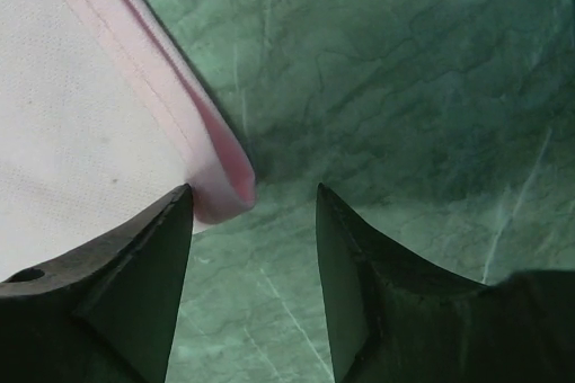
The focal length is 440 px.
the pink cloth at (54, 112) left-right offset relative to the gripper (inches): 2.5 left
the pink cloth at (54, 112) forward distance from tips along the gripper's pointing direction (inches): 0.7
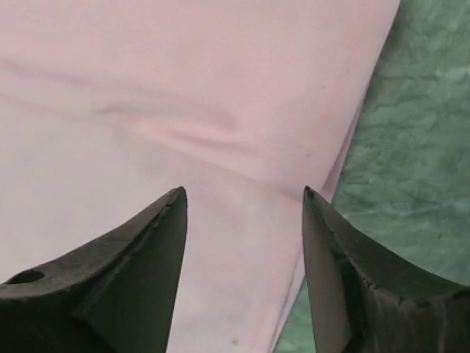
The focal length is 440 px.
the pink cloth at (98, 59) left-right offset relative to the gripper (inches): 3.1 left
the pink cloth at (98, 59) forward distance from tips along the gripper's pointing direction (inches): 3.9
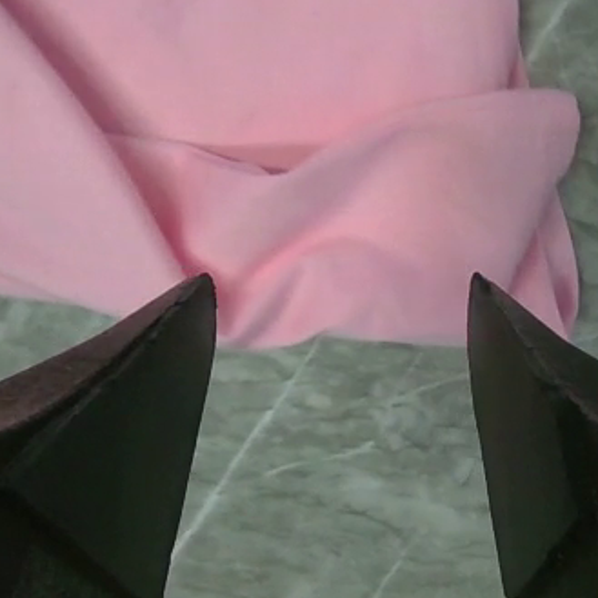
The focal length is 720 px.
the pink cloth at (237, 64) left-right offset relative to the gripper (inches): 1.6 left
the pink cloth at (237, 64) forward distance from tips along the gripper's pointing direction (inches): 4.8
